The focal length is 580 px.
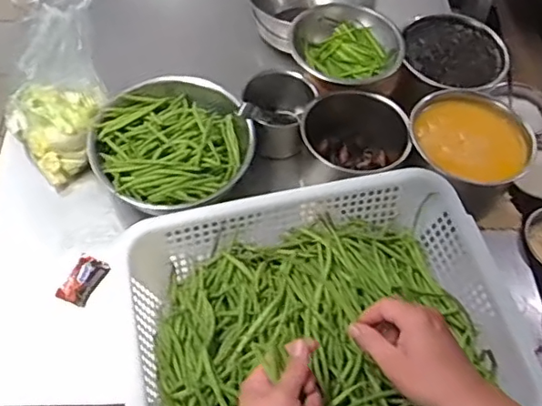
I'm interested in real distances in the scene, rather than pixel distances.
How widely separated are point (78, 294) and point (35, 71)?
1.086ft

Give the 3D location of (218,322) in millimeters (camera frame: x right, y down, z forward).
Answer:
(-63, 143, 689)

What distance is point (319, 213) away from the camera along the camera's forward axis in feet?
2.504

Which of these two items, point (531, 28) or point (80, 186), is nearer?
point (80, 186)

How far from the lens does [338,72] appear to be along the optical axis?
0.887 m

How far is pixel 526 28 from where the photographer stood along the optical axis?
2280 mm

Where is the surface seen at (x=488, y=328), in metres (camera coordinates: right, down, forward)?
(0.257, 0.148, 0.679)

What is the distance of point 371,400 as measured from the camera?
2.060 ft

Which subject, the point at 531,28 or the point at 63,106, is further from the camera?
the point at 531,28

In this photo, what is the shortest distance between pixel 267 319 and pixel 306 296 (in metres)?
0.056

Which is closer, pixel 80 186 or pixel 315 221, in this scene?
pixel 315 221

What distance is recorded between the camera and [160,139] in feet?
2.620

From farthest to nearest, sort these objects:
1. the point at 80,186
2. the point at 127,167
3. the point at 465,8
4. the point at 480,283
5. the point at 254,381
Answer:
the point at 465,8 > the point at 80,186 > the point at 127,167 > the point at 480,283 > the point at 254,381

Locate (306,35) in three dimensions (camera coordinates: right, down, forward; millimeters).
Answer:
(55, -258, 888)

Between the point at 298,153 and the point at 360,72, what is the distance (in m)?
0.156

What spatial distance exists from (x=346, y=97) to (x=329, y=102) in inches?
1.07

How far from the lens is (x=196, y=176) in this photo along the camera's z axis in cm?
78.2

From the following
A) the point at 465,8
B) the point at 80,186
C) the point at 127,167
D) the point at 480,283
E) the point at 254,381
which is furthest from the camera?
the point at 465,8

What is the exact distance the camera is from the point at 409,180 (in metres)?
0.755

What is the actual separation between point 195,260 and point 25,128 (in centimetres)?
34.5

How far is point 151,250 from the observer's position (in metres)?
0.837

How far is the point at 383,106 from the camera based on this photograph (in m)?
0.852

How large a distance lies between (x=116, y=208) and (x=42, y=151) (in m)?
0.139
